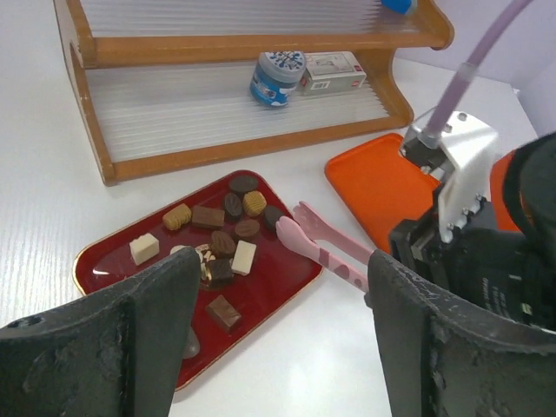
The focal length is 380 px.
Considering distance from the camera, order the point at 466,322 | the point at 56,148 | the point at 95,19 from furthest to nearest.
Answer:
the point at 56,148
the point at 95,19
the point at 466,322

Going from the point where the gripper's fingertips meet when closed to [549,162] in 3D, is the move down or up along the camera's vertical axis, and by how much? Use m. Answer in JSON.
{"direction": "up", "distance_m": 0.038}

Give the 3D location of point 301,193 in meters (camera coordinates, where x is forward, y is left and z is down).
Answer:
(0.518, -0.034, -0.021)

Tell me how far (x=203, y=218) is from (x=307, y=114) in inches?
10.14

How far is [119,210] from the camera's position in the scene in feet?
1.40

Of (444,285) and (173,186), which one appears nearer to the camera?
(444,285)

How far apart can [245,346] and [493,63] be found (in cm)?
80.6

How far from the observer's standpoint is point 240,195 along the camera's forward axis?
472 mm

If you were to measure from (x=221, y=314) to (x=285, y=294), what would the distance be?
8.2 centimetres

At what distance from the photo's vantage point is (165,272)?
0.11 metres

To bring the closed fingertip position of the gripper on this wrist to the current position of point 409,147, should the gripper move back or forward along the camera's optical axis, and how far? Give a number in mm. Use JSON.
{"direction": "forward", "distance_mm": 73}

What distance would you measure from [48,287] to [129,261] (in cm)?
7.5

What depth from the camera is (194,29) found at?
0.38 metres

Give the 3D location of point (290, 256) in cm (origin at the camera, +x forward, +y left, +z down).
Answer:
(46.3, -1.6, 5.9)

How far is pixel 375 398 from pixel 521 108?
760mm

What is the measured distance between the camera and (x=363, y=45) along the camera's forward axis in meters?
0.47

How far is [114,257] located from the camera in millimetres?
396

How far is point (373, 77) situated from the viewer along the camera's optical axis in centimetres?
66.6

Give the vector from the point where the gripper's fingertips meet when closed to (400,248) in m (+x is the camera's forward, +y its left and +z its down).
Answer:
(0.086, -0.077, 0.007)

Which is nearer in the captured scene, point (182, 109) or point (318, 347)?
point (318, 347)

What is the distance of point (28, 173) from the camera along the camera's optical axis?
1.362 feet

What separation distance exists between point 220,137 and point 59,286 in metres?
0.26

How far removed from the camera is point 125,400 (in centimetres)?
8.8

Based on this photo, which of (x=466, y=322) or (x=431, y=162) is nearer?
(x=466, y=322)

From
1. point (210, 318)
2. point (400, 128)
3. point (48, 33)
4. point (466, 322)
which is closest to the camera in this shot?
point (466, 322)

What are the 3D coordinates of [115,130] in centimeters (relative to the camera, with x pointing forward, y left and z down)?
(47.0, 20.0, -9.6)

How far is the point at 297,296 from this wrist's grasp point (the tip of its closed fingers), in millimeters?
309
